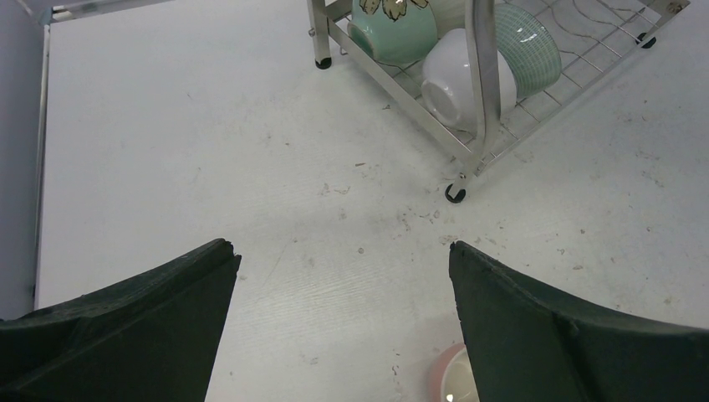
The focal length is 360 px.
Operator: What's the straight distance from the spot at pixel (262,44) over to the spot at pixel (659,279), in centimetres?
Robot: 58.4 centimetres
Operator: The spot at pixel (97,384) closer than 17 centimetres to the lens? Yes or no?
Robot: yes
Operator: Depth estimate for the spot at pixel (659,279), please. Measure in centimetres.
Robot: 39.7 centimetres
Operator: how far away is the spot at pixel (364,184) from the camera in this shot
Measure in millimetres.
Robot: 445 millimetres
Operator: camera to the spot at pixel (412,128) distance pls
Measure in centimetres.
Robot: 47.1 centimetres
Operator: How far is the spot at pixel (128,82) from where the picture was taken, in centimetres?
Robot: 50.7 centimetres
